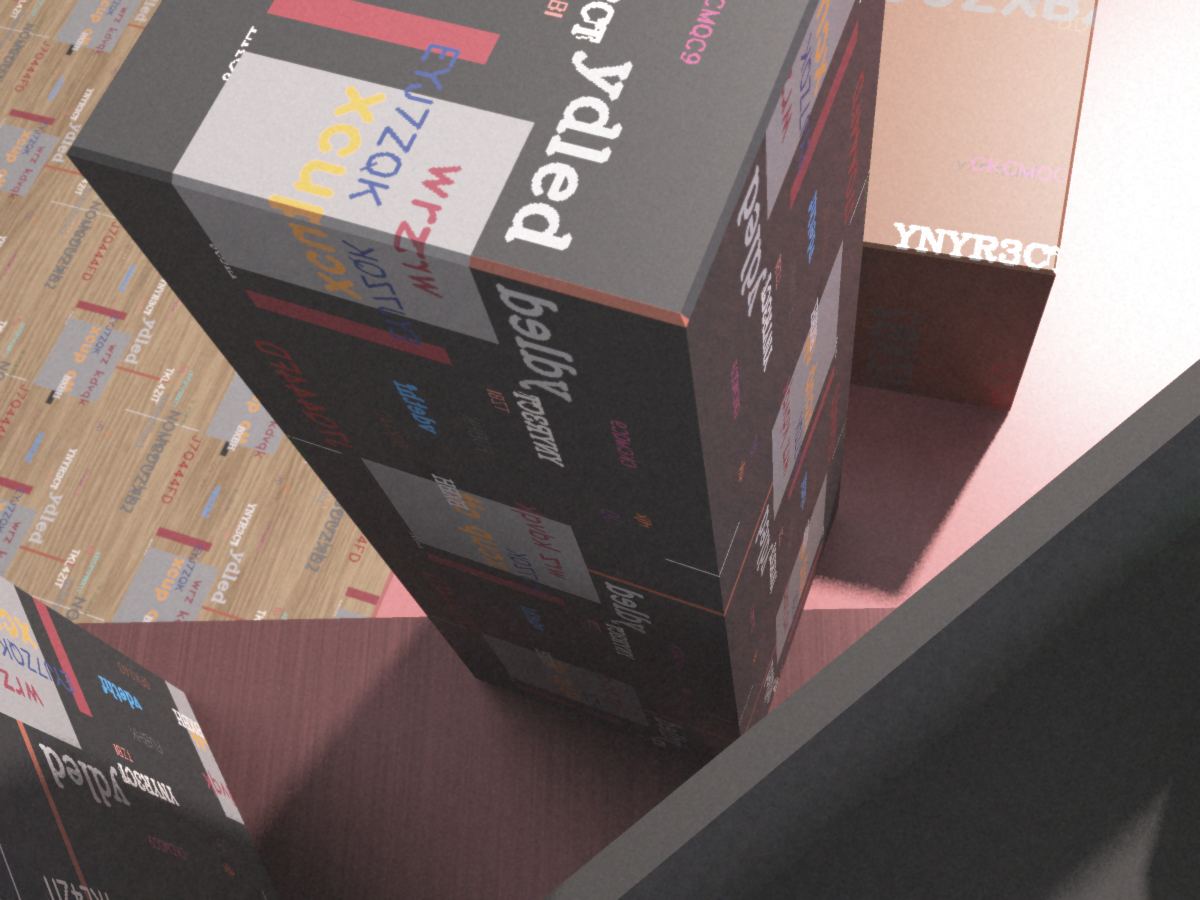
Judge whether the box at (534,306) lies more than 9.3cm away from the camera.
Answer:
yes
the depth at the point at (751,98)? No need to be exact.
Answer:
approximately 13cm
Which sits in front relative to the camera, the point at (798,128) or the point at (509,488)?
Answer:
the point at (798,128)
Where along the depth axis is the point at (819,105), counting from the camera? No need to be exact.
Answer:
approximately 15cm
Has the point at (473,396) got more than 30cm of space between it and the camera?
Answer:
no
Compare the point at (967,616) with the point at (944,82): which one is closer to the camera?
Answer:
the point at (967,616)
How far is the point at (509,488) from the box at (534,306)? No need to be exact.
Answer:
approximately 6cm
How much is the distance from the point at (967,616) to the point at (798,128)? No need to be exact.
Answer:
approximately 9cm
